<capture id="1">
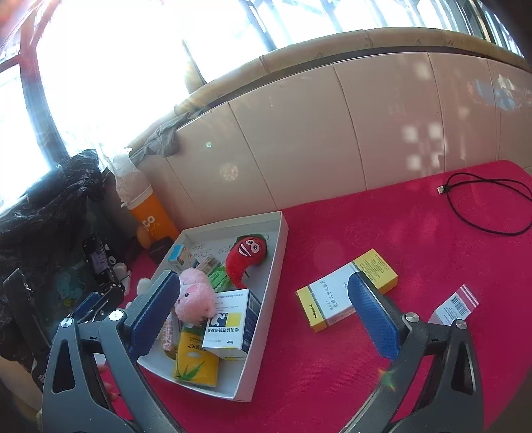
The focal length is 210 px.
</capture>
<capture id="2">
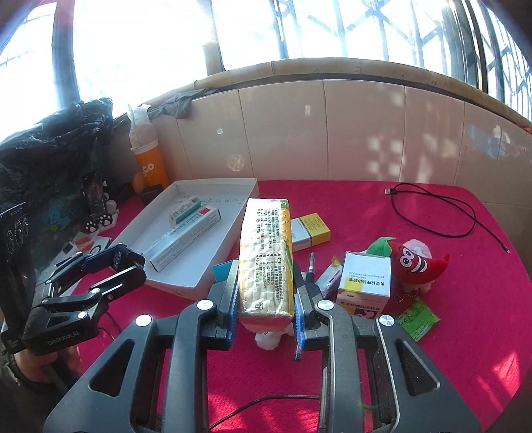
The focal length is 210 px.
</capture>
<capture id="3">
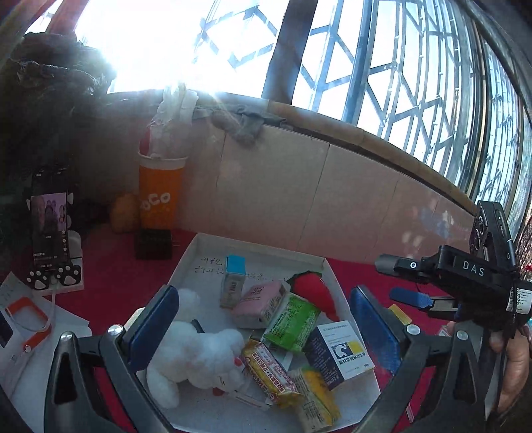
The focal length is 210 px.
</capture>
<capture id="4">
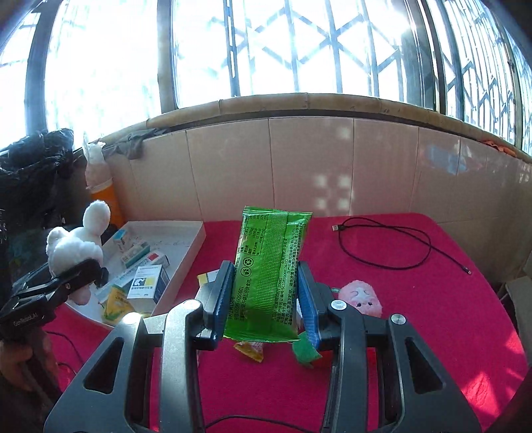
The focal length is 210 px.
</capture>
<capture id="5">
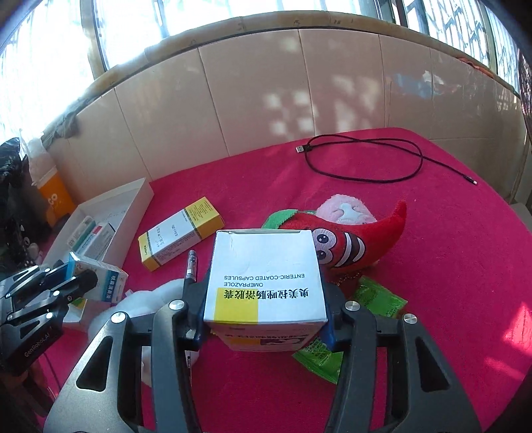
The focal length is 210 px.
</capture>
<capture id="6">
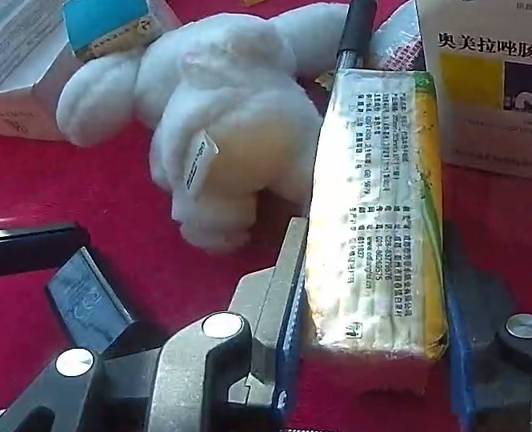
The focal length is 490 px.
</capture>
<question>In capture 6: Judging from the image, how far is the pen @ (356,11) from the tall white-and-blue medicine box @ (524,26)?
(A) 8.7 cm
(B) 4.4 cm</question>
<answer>(A)</answer>
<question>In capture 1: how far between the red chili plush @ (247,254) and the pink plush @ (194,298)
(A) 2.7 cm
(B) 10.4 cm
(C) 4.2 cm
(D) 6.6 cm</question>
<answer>(B)</answer>
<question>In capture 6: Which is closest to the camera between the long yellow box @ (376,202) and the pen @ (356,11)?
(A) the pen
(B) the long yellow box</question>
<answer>(B)</answer>
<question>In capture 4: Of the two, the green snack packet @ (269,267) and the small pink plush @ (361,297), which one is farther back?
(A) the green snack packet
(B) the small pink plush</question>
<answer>(B)</answer>
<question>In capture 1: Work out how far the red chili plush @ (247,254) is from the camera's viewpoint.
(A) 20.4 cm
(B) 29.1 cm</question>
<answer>(B)</answer>
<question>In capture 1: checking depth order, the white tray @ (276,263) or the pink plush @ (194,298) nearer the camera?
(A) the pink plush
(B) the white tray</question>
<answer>(A)</answer>
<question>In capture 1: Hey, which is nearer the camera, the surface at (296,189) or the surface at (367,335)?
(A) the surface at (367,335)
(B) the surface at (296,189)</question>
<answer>(A)</answer>
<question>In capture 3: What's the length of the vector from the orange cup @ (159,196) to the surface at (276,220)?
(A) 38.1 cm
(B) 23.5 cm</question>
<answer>(B)</answer>
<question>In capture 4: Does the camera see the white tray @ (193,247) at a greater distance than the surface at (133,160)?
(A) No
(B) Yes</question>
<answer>(A)</answer>
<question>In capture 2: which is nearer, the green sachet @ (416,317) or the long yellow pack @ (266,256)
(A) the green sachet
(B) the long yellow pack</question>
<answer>(B)</answer>
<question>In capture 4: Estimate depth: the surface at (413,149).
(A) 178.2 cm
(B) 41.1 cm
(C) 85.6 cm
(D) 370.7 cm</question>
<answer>(B)</answer>
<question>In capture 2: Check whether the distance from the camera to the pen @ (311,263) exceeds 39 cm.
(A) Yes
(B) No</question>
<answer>(B)</answer>
